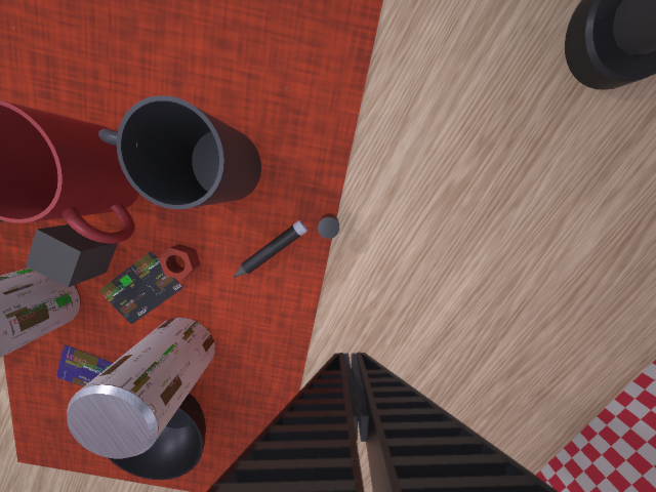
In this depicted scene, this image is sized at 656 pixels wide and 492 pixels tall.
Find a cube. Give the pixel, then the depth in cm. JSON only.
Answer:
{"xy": [68, 255], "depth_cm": 23.5}

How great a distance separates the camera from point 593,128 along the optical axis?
240 mm

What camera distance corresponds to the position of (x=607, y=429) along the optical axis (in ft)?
1.01

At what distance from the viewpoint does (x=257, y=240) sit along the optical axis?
0.892 feet

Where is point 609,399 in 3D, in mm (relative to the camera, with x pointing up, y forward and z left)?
(-195, 315, -359)

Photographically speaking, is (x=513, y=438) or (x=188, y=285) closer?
(x=188, y=285)

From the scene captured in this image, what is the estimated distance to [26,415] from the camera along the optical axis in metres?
0.34

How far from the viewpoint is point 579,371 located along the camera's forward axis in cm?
30.6

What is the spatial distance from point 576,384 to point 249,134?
0.49 metres

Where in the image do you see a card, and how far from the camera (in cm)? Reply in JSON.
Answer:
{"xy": [140, 288], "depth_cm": 28.8}

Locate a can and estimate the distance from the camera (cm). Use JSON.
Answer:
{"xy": [140, 390], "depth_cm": 20.0}

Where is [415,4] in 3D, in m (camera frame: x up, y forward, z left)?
(0.214, 0.219, -0.078)

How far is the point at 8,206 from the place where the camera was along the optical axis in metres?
0.20

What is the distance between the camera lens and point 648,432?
10.96 inches

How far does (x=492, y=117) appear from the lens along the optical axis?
0.24 m

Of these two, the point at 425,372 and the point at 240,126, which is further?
the point at 425,372

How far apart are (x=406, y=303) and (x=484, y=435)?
0.23m

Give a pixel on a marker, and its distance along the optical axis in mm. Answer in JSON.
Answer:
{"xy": [272, 248], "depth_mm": 259}

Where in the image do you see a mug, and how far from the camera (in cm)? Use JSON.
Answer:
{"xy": [183, 155], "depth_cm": 23.5}

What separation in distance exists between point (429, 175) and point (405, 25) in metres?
0.14

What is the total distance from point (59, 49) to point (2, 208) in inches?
6.22

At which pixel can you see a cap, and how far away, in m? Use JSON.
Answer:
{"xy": [328, 226], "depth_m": 0.235}

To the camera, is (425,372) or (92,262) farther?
(425,372)
